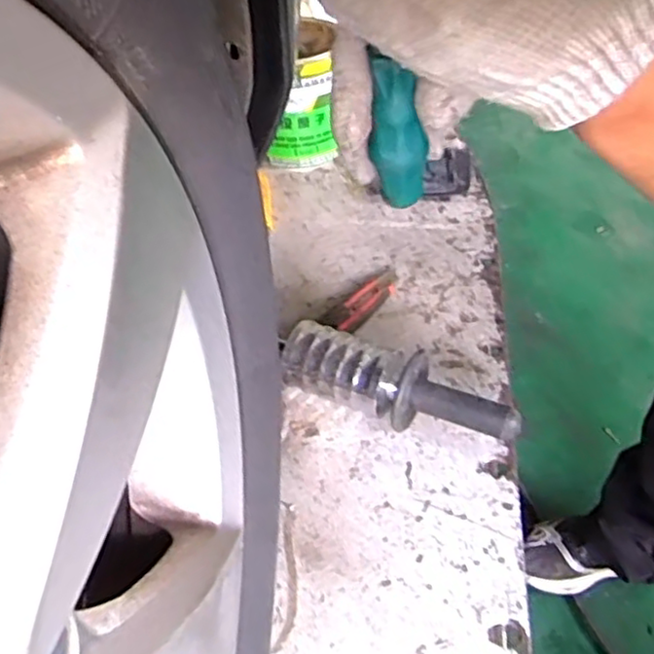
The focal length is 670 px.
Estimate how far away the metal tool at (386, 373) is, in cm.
62.5
